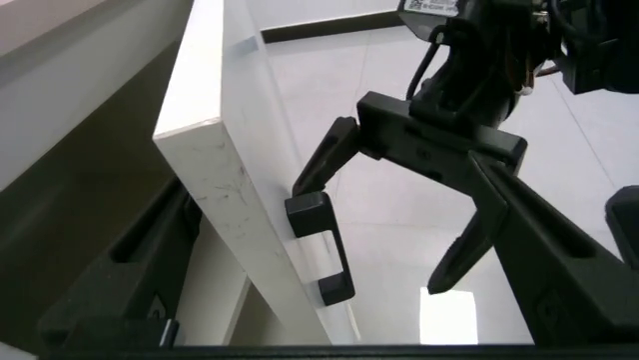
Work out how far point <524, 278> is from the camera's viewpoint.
Seen from the camera, point <524, 278> lies at a depth of 97 millimetres.
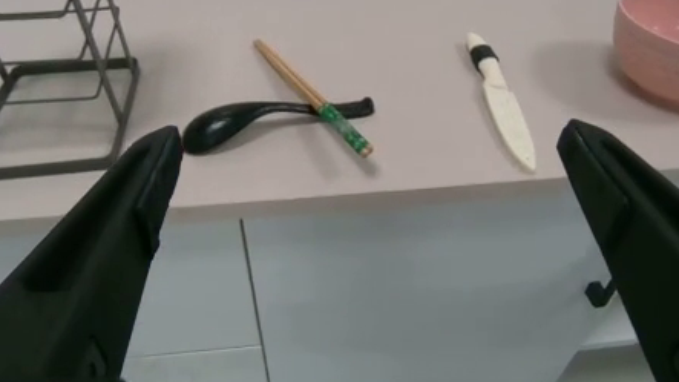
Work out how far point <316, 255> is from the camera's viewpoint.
Seen from the camera, point <316, 255> lies at a depth of 435 millimetres.
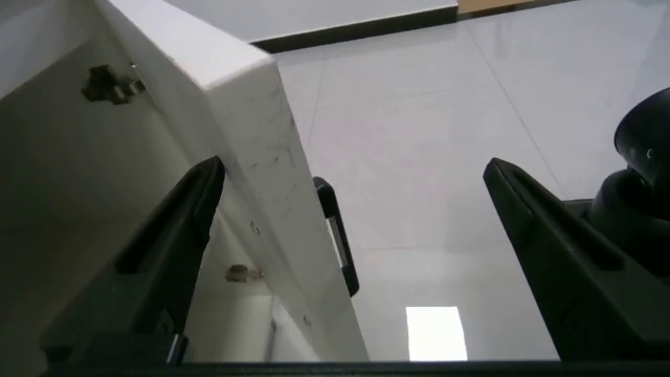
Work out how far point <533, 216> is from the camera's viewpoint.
Seen from the camera, point <533, 216> lies at a depth of 94 millimetres.
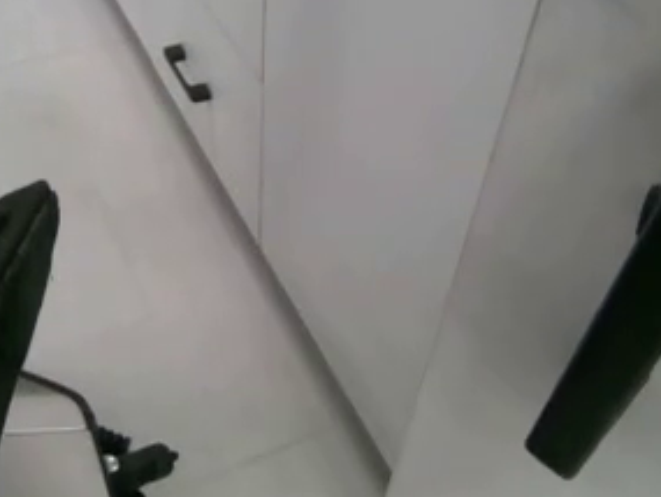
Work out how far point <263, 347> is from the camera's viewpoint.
Seen from the camera, point <263, 347> lies at a depth of 844 millimetres.
